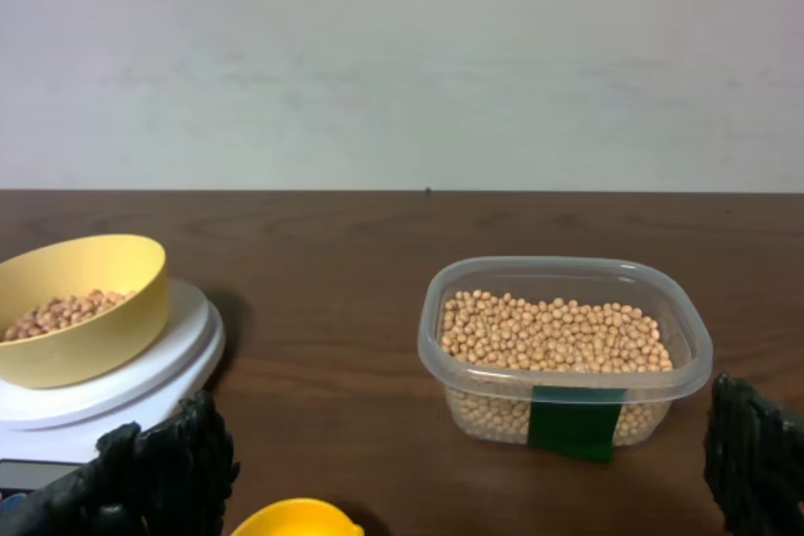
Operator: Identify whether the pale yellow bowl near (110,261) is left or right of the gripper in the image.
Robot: left
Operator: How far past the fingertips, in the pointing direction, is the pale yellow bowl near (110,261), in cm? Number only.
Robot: 23.8
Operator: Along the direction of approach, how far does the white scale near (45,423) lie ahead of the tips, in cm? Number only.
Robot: 13.7
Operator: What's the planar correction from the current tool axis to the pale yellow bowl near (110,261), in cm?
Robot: left: 24.7, then down: 6.8
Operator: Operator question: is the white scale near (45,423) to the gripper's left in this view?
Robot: yes
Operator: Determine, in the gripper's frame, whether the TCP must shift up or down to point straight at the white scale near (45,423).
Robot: down
